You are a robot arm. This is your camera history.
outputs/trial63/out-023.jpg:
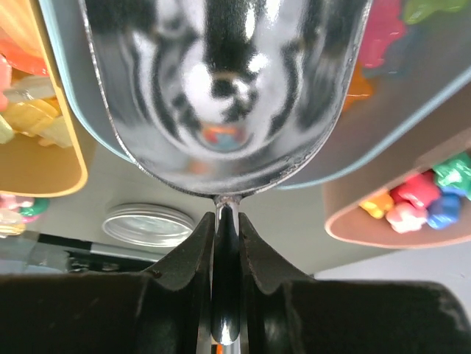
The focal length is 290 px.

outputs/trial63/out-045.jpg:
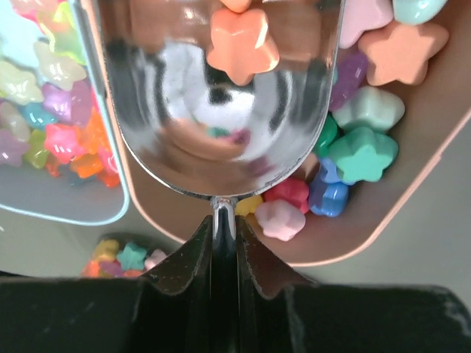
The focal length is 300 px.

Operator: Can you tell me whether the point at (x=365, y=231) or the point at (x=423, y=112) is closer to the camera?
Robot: the point at (x=423, y=112)
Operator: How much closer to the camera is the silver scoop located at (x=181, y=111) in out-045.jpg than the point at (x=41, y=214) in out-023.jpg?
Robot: 131 mm
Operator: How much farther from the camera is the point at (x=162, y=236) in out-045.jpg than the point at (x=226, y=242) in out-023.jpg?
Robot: 131 mm
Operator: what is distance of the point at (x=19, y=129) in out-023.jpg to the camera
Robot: roughly 126 mm
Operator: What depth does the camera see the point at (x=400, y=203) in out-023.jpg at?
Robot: roughly 186 mm
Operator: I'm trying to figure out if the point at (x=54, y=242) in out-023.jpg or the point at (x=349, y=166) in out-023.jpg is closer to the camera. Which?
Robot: the point at (x=349, y=166) in out-023.jpg
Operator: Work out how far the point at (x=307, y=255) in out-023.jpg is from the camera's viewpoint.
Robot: roughly 382 mm
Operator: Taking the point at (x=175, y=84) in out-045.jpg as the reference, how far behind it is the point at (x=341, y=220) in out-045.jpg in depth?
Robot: roughly 34 mm
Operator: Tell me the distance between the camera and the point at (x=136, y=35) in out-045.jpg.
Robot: roughly 91 mm
